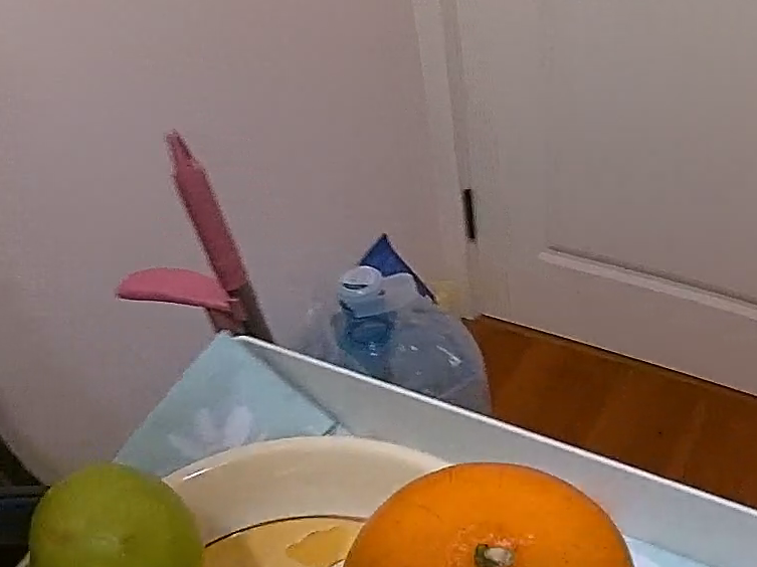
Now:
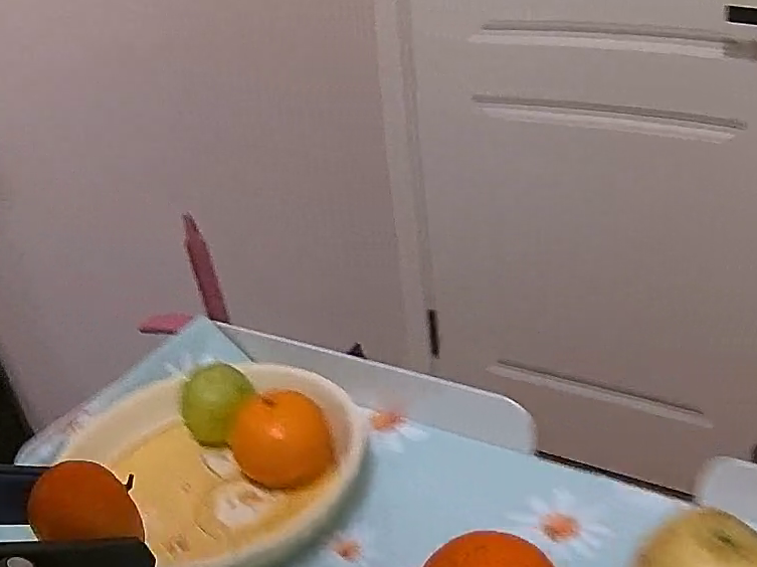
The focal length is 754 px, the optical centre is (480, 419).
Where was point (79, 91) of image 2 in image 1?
out of view
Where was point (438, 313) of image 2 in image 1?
[476, 192]
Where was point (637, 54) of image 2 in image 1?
out of view
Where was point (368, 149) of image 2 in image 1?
[390, 3]
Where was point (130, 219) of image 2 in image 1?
[94, 119]
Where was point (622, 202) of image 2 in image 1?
[711, 70]
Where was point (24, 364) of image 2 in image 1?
out of view
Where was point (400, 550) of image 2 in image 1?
out of view
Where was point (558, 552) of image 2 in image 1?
out of view
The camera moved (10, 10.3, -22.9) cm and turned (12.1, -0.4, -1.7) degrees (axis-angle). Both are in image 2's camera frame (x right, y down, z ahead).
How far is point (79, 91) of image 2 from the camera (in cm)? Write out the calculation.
Same point in image 1: out of view, so can't triangulate
Depth by eye: about 82.6 cm
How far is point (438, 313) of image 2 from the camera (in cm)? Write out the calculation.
Same point in image 1: (476, 192)
Lens distortion: small
Corrected for the turn = (476, 192) rotated by (-12.1, 0.4, 1.7) degrees = (485, 358)
Disparity in x = 485 - 438 = 47 px
Pixels from centre = 485 - 480 = 5 px
Depth = (focal length * move right - pixels from centre * move ahead) / disparity = (754 * 10 - 5 * (-22.9)) / 47 = (7540 - (-114.5)) / 47 = 7654.5 / 47 = 162.9 cm
